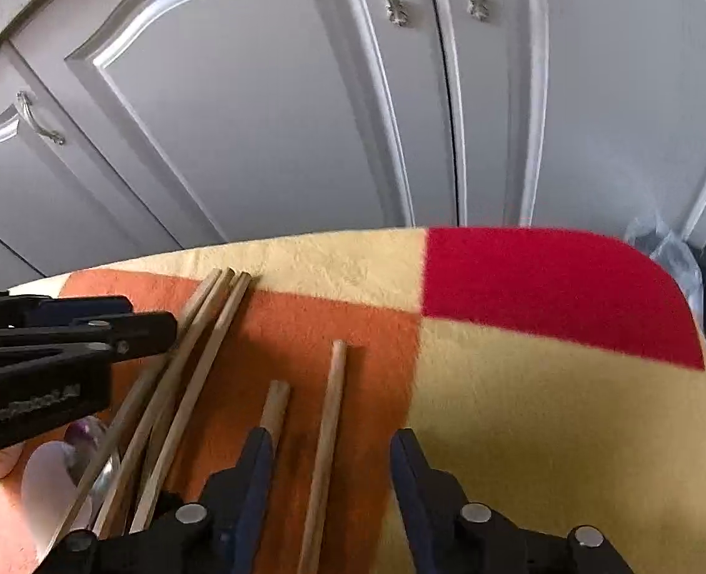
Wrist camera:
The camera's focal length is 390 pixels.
Which one is closer up, the spot at pixel column 427, row 134 or the shorter stick at column 274, row 412? -> The shorter stick at column 274, row 412 is closest.
Which one is closer up, the spot at pixel column 377, row 303 or the blanket at column 538, row 430? -> The blanket at column 538, row 430 is closest.
Which one is closer up, the spot at pixel column 613, row 234 or the single chopstick at column 328, row 430? -> The single chopstick at column 328, row 430 is closest.
Which one is closer up, the spot at pixel column 30, row 195 or the spot at pixel column 566, row 76? -> The spot at pixel column 566, row 76 is closest.
Which one is closer up, the spot at pixel column 631, row 293 or the spot at pixel column 176, row 27? -> The spot at pixel column 631, row 293 is closest.
what's the real distance the blanket at column 538, row 430 to the single chopstick at column 328, row 430 -> Looks like 76mm.
Kindly provide the distance between the spot at pixel column 176, row 27 and the shorter stick at column 274, row 412. -> Close to 373mm.
